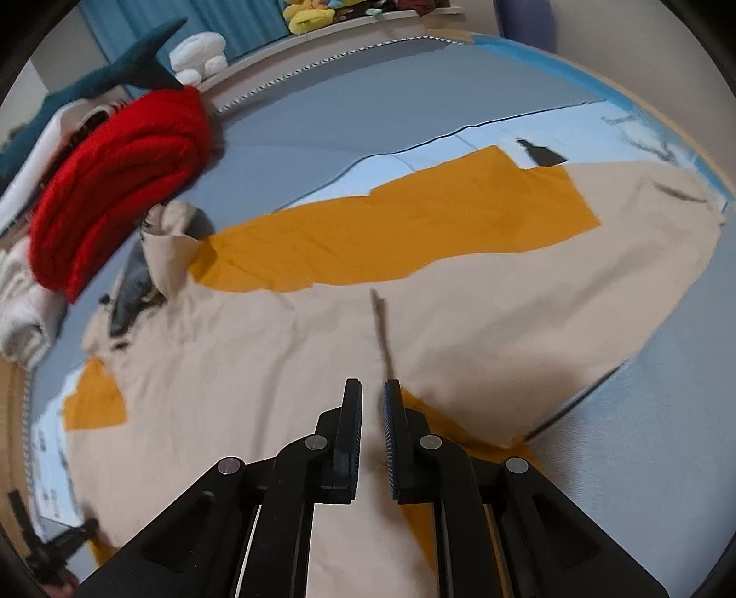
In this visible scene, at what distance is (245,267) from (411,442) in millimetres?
241

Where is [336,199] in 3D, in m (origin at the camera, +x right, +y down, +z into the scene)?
(-0.033, -0.117, 0.278)

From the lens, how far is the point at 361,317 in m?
0.20

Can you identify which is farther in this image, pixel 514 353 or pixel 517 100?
pixel 517 100

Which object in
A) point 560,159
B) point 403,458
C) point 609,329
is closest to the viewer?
point 403,458

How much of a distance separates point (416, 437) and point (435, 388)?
3.28 inches

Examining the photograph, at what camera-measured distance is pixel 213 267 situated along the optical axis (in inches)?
10.84

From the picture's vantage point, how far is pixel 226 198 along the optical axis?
0.36m

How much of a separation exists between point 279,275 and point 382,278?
0.319 ft

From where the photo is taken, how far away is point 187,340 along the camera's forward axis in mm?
242

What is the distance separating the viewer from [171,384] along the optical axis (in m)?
0.22

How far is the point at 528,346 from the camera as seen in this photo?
0.15 metres

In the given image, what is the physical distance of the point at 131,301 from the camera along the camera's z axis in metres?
0.26

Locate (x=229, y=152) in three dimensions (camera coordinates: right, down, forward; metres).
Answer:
(-0.284, -0.325, 0.459)

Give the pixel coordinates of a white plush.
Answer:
[198,53]

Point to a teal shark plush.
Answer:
(137, 69)

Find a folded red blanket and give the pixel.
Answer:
(120,183)

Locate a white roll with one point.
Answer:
(18,317)

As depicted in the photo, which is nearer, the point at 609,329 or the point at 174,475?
the point at 609,329

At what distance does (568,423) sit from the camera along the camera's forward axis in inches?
5.63

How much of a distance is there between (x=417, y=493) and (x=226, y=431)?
183mm

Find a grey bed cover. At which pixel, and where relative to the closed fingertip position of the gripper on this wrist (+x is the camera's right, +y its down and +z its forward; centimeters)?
(368, 101), offset (-0.3, -41.4, 27.7)
